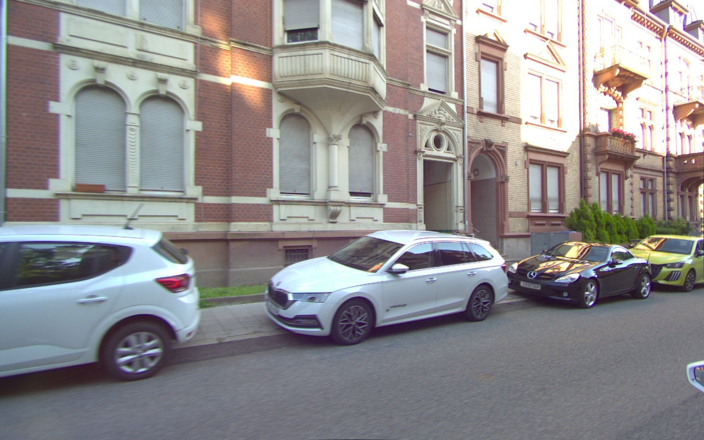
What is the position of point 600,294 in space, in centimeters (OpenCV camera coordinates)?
(607, 170, 892)

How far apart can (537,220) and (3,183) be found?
17.1 meters

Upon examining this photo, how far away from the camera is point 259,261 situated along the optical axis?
364 inches

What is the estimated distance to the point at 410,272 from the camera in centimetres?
557

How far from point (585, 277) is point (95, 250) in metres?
8.54

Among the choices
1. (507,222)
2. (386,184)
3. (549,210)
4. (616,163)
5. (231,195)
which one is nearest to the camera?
(231,195)

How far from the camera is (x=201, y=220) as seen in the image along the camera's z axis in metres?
8.81

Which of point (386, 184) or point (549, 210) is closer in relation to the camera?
point (386, 184)

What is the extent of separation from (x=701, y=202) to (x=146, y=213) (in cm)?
3536

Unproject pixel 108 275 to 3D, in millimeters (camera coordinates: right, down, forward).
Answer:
(-2506, 515, 3676)

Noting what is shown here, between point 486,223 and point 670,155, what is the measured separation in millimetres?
16250

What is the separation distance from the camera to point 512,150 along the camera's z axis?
14963 millimetres

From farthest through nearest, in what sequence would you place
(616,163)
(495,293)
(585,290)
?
(616,163) → (585,290) → (495,293)

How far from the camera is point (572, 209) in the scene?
50.7ft

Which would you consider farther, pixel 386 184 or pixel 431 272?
pixel 386 184

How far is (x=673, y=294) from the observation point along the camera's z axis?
8.61 metres

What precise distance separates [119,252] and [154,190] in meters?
5.44

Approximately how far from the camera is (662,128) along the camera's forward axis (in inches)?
867

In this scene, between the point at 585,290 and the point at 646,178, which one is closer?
the point at 585,290

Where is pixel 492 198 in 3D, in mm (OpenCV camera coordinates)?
(5684, -944, 14896)

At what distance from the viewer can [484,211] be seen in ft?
50.0

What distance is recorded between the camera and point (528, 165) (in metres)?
15.8

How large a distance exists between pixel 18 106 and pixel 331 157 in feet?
22.2
